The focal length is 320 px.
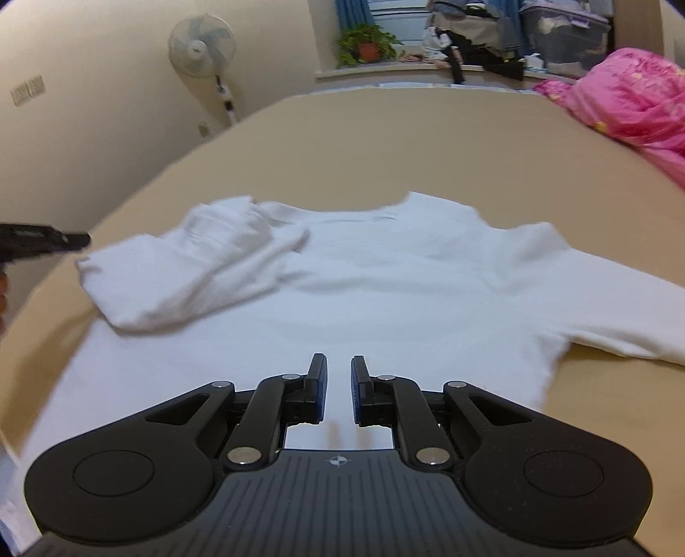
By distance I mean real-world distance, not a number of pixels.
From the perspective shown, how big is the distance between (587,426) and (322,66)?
220.3 centimetres

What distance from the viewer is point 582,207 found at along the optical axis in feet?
1.219

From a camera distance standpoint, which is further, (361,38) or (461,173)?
(361,38)

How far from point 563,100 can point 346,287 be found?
122.0 cm

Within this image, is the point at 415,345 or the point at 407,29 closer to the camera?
the point at 415,345

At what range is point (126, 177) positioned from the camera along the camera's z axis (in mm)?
1426

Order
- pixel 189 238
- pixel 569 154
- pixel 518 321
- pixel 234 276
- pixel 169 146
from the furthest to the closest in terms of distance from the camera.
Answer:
pixel 169 146 > pixel 569 154 > pixel 189 238 > pixel 234 276 > pixel 518 321

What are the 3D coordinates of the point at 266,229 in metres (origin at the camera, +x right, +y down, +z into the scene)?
(-0.098, -0.080, 0.414)

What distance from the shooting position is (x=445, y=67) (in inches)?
58.04

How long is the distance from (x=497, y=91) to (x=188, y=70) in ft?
5.860

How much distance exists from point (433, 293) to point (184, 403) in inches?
9.52

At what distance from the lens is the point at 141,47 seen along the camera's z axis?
1.198 m

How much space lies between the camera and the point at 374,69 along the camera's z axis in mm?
1654

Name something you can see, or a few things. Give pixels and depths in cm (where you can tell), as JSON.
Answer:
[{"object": "standing fan", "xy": [201, 46], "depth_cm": 137.4}, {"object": "tan bed", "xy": [385, 142], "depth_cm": 63.5}, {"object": "potted plant", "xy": [367, 43], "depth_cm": 175.7}, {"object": "white long-sleeved shirt", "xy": [385, 291], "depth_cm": 29.4}, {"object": "pink quilt", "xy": [633, 99]}]

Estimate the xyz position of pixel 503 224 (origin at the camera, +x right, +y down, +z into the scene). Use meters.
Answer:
(0.205, -0.083, 0.363)

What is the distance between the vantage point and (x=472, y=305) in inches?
10.42

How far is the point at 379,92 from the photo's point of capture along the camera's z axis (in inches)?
44.11

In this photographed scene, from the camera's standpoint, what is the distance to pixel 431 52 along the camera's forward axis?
1505 millimetres
